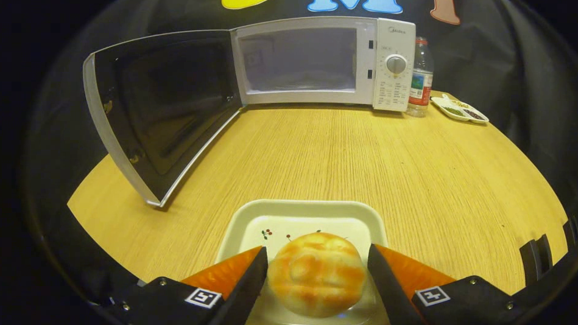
How far away from the viewer does the spot at column 299, row 66 sit (inches)? About 15.1 inches.
Estimate, in the real 3D scene, the distance from the microwave located at column 323, row 64 to the bottle located at column 421, row 78. Answer in inches. About 8.4 inches.
Compute the norm of the vector from the wooden table located at column 380, row 158 to the spot at column 415, row 214. Answer in inches. About 4.5 inches.
Is the bottle located at column 421, row 78 less than 8.1 inches from the camera? Yes or no? No.
